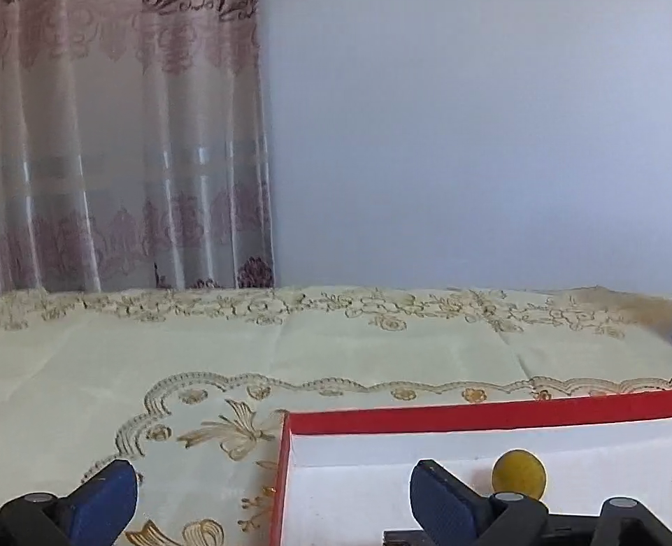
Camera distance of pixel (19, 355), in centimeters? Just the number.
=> 41.6
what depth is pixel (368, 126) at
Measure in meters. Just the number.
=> 1.182
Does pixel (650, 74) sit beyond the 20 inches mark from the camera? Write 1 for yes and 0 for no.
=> 1
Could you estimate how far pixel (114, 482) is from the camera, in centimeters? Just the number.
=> 11.5
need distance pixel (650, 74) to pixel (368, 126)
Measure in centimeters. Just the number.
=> 65.4
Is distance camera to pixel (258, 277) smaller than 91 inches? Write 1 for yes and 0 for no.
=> 1
